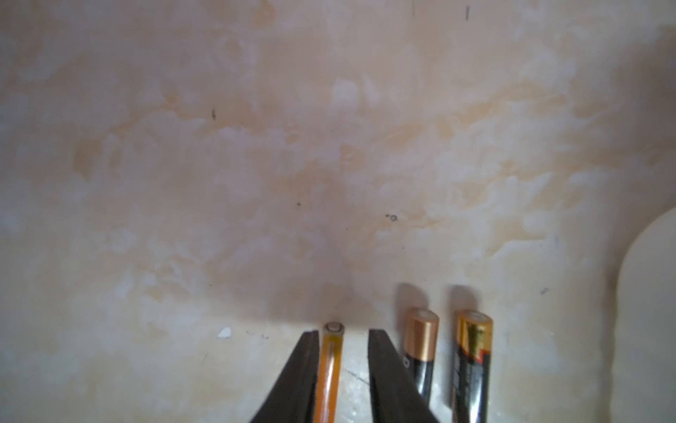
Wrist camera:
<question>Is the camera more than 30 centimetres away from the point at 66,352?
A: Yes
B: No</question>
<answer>B: No</answer>
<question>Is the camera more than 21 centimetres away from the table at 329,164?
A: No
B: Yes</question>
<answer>A: No</answer>
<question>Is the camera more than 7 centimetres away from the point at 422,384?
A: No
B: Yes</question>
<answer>B: Yes</answer>
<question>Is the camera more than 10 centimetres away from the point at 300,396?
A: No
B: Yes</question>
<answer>A: No</answer>
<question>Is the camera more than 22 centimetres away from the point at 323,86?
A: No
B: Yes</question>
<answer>A: No</answer>
